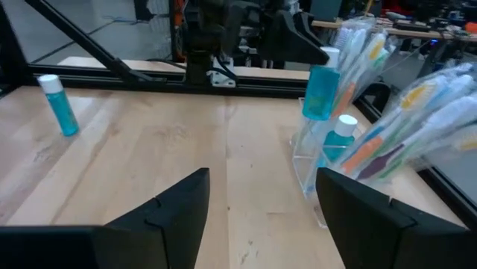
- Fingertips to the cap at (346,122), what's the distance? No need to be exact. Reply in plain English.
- The gap is 22cm.
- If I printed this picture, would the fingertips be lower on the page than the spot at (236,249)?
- Nope.
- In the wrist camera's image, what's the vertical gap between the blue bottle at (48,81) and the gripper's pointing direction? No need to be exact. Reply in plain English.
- That's 1cm up, gripper frame.
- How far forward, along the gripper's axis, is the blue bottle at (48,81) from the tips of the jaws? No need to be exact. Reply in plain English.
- Estimated 24cm.
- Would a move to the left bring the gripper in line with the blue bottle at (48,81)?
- Yep.
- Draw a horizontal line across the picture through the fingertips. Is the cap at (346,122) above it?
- Yep.
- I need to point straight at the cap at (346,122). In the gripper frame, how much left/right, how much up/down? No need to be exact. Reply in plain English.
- The gripper should go 12cm right and 3cm down.
